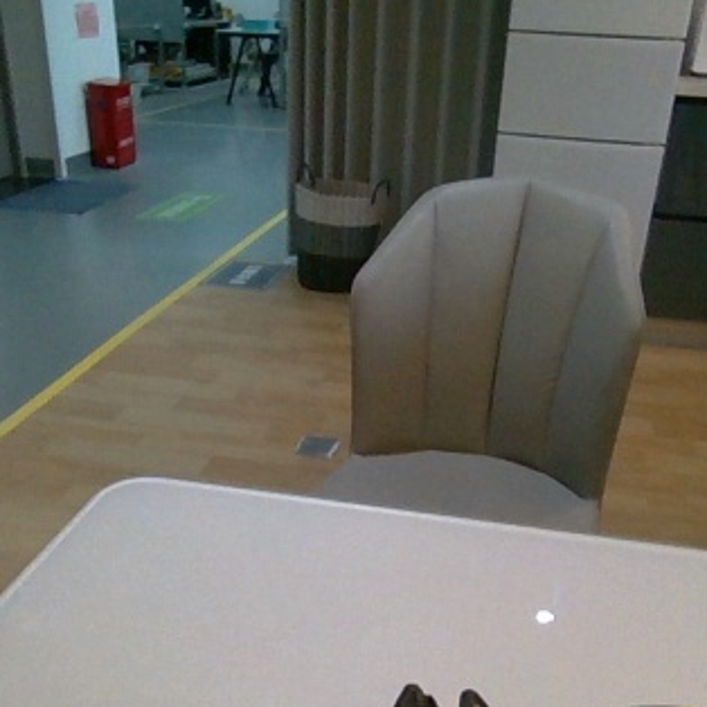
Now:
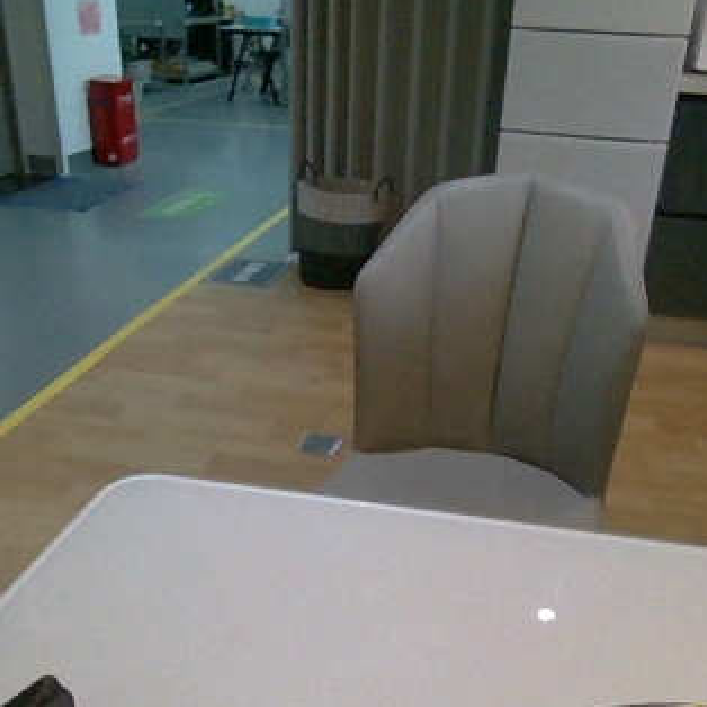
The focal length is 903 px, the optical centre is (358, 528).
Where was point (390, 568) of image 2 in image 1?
[386, 571]
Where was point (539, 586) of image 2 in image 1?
[537, 589]
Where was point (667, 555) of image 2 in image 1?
[663, 557]
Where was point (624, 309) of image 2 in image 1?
[621, 311]
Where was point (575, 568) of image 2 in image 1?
[571, 570]
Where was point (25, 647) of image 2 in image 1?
[21, 650]
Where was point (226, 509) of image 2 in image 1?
[222, 512]
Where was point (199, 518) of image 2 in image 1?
[195, 521]
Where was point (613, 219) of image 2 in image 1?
[609, 222]
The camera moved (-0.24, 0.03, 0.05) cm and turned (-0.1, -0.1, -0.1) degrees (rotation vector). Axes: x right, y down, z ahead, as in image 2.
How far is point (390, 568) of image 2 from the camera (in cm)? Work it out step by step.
In image 1: (386, 571)
Lens distortion: small
With the camera's turn undone = (386, 571) rotated by (0.1, 0.1, 0.1) degrees = (388, 569)
Disparity in x = 388 - 390 = -2 px, too small to triangulate
Estimated depth ≈ 76.6 cm
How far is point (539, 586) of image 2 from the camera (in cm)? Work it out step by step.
In image 1: (537, 589)
Lens distortion: small
With the camera's turn undone = (537, 589) rotated by (0.1, 0.1, 0.1) degrees = (539, 588)
Disparity in y = 588 - 586 = 2 px, too small to triangulate
Estimated depth ≈ 74.7 cm
